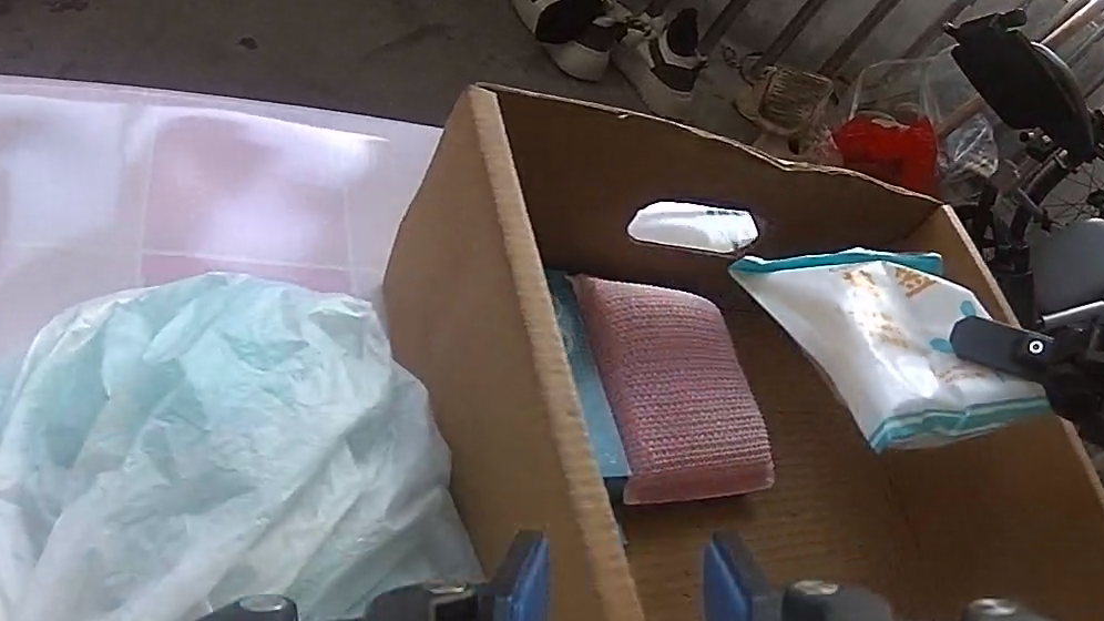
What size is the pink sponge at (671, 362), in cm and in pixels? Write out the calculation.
Physical size: about 9.9 cm
Opposite edges: (654, 286), (702, 498)
Size in the image = sqrt((702 - 654)^2 + (498 - 286)^2) = 217 px
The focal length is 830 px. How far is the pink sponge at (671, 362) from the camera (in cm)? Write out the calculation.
Distance from the camera = focal length * physical size / size in the image = 830 * 9.9 / 217 = 37.9 cm
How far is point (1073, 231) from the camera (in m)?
1.144
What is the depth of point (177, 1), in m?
0.948
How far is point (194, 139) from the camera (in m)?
0.337
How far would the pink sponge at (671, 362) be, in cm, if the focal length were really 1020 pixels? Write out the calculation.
Distance from the camera = focal length * physical size / size in the image = 1020 * 9.9 / 217 = 46.5 cm
